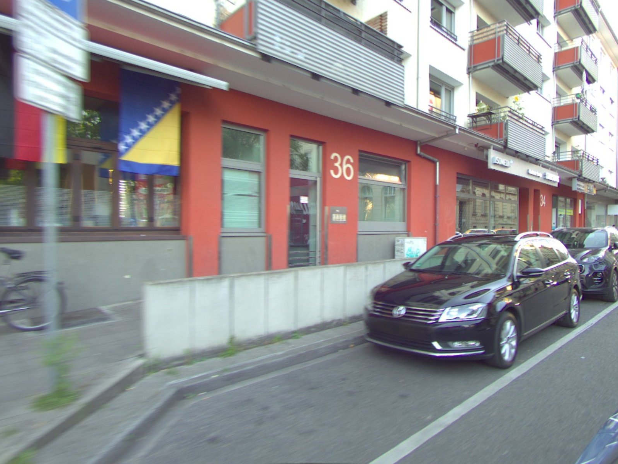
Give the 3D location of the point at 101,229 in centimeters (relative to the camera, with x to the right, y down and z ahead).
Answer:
(-326, -4, 606)

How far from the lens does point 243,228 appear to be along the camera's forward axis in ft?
24.9

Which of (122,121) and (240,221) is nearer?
(122,121)

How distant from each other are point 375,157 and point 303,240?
9.78ft

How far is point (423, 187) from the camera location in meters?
11.7

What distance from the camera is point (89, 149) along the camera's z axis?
19.5 feet

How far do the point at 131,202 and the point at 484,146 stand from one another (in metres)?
10.7

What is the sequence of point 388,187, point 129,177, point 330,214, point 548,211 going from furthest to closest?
point 548,211, point 388,187, point 330,214, point 129,177

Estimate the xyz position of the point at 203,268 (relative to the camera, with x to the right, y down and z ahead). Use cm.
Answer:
(-187, 62, 686)

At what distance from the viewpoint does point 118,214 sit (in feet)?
20.5

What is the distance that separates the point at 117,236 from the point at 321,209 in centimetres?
448

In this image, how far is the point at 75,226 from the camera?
19.2 feet

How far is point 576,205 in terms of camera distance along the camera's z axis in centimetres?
2408

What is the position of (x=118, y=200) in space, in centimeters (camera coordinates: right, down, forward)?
(-308, -49, 624)

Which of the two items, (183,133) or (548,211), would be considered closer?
(183,133)

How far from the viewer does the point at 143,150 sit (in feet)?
19.7

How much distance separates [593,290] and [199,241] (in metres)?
8.10

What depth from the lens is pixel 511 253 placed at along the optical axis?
499cm

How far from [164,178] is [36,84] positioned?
4.68 metres

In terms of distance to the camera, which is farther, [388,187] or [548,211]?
[548,211]

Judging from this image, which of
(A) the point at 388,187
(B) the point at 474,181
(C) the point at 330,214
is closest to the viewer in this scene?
(C) the point at 330,214

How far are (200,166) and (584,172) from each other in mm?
20534

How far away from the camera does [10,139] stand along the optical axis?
4799 mm
